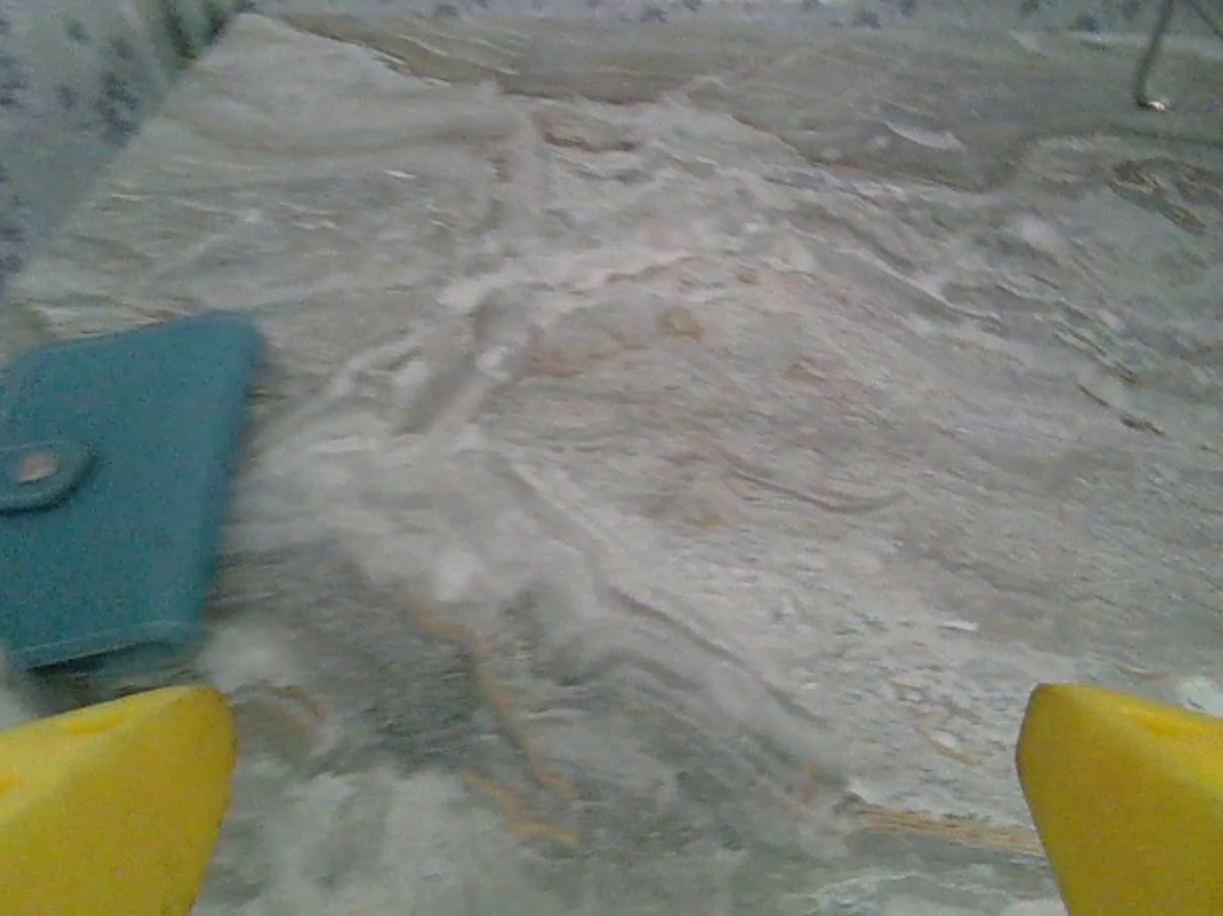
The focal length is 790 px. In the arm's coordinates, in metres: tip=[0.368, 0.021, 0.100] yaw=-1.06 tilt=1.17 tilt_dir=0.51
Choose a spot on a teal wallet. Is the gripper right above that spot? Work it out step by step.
Teal wallet: at (97, 452)
Where the gripper would land: (626, 890)
Offset right in the picture ≈ -0.138 m
Offset up in the picture ≈ 0.095 m
Picture right, in the arm's axes = (cos(yaw), sin(yaw)) = (cos(-1.06), sin(-1.06)) = (0.489, -0.872)
Picture up, in the arm's axes = (-sin(yaw), cos(yaw)) = (0.872, 0.489)
Move = offset right × picture right + offset up × picture up = -0.138 × (0.489, -0.872) + 0.095 × (0.872, 0.489) = (0.015, 0.167) m
New position = tip + move = (0.368, 0.021) + (0.015, 0.167) = (0.383, 0.188) m
Length of the move = √(0.015² + 0.167²) = 0.168 m
Lined up (within 0.02 m)? 0.168 ≥ 0.02, so no
